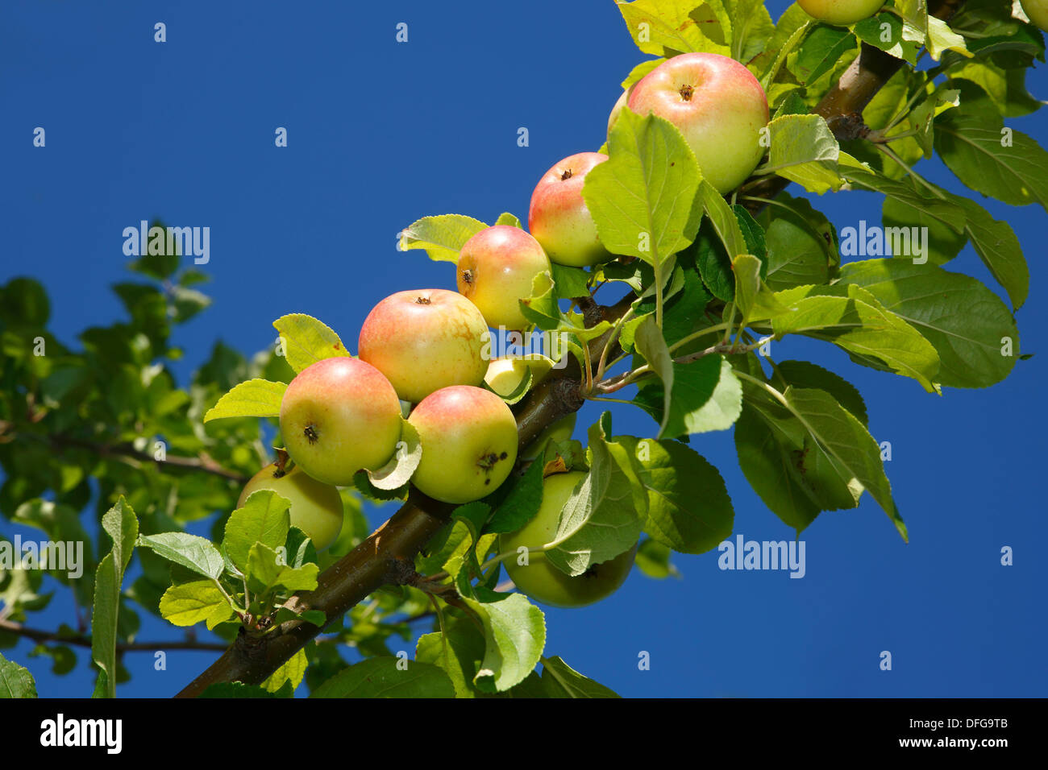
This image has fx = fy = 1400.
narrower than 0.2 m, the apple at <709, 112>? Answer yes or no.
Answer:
yes
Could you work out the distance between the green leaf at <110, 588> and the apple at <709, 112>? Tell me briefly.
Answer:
As the crow flies, the green leaf at <110, 588> to the apple at <709, 112> is 0.358 m.
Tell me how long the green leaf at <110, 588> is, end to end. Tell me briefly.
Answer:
At its longest, the green leaf at <110, 588> measures roughly 0.091 m.
